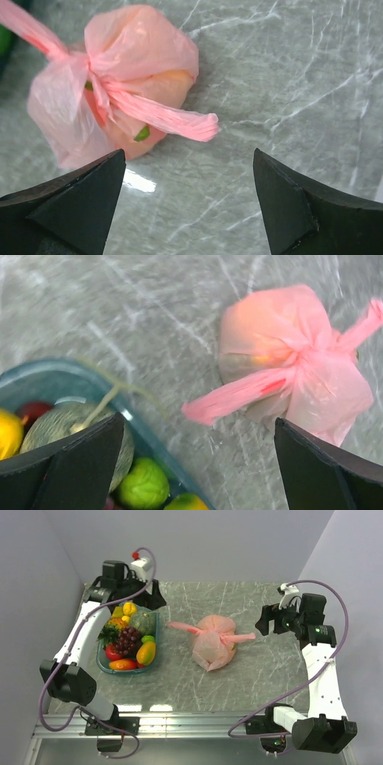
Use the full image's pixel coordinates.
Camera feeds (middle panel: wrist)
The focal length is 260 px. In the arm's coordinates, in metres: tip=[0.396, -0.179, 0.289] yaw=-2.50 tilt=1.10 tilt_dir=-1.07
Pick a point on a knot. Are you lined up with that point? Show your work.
Knot: pixel (302, 359)
Where the gripper would land if lowered straight down: (160, 435)
Gap right in the picture: about 0.171 m
Gap up in the picture: about 0.098 m
Picture right, in the arm's axes = (cos(yaw), sin(yaw)) = (cos(-2.50), sin(-2.50)) = (-0.801, -0.598)
Picture up, in the arm's axes = (-sin(yaw), cos(yaw)) = (0.598, -0.801)
Move = gap right * picture right + gap up * picture up = 0.171 * (-0.801, -0.598) + 0.098 * (0.598, -0.801) = (-0.078, -0.181) m
New position = tip + move = (0.396, -0.179) + (-0.078, -0.181) = (0.318, -0.360) m
Distance to move = sqrt((-0.078)^2 + (-0.181)^2) = 0.197 m
Lined up (within 0.02 m)? 0.197 >= 0.02, so no
